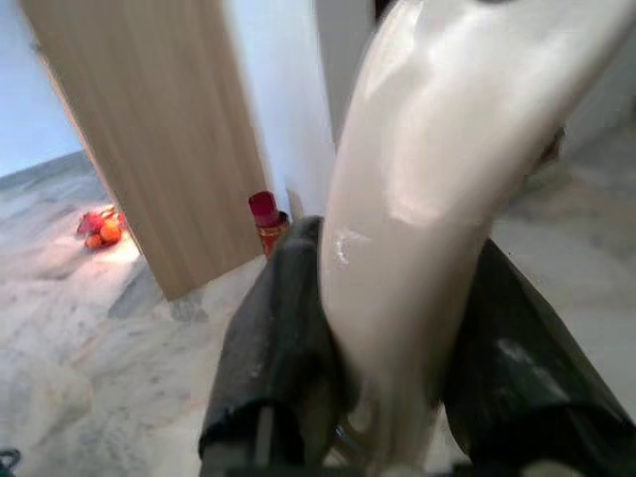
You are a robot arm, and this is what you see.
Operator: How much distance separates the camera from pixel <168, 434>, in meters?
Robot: 0.935
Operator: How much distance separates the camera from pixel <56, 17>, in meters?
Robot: 0.889
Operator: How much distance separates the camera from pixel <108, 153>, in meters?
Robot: 1.040
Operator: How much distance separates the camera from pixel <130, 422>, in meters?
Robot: 0.974
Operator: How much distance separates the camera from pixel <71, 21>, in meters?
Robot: 0.903
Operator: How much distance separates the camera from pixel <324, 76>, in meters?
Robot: 0.848
